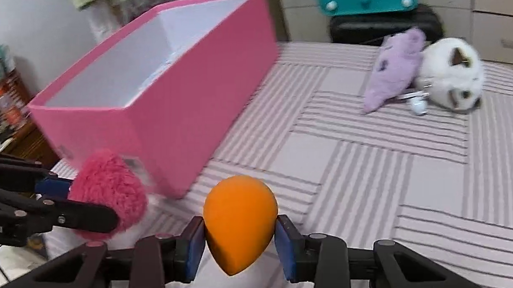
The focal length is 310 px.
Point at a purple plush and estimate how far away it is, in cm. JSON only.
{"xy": [400, 57], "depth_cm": 27.2}
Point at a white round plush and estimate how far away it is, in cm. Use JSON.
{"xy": [453, 69], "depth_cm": 23.9}
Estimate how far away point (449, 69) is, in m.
0.242
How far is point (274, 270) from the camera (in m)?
0.216
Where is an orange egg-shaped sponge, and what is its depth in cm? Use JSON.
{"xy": [241, 207], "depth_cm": 13.6}
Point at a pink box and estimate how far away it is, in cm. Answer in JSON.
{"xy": [157, 95], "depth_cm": 24.5}
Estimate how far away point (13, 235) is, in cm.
13.1
